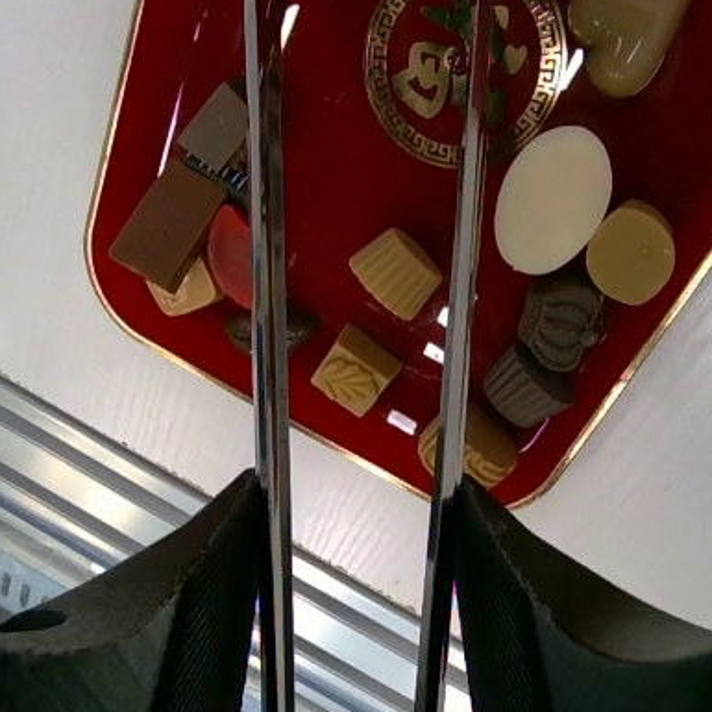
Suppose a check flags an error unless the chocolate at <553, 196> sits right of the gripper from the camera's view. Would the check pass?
yes

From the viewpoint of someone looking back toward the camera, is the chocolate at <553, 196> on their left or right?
left

